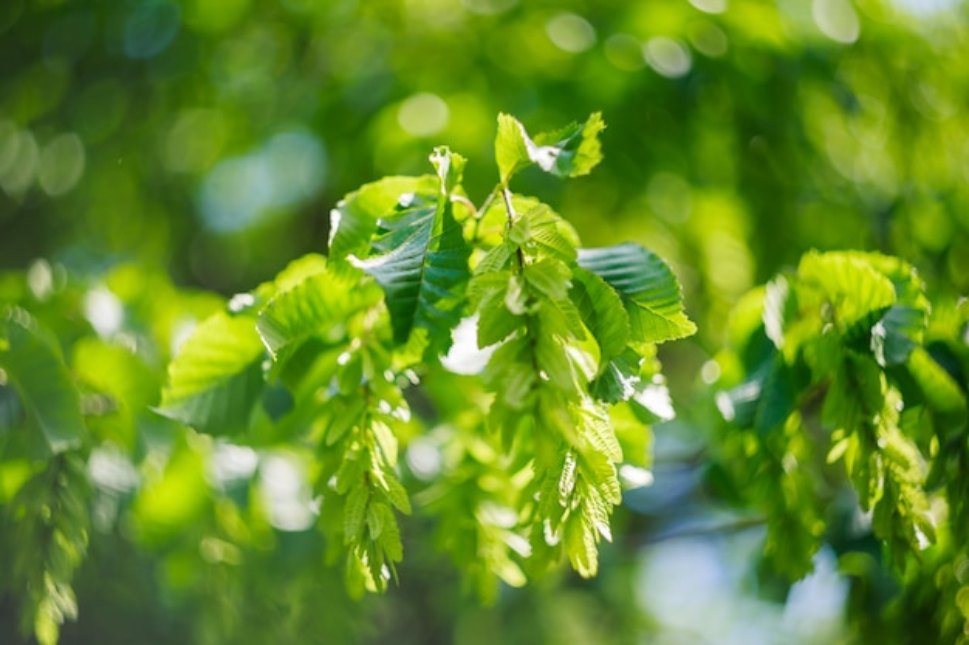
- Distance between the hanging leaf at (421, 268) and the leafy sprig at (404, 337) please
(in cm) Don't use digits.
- three centimetres
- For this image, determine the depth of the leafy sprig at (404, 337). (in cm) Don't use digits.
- fifty-four centimetres
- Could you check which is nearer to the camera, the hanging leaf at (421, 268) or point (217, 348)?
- the hanging leaf at (421, 268)
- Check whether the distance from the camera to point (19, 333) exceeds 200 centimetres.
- no
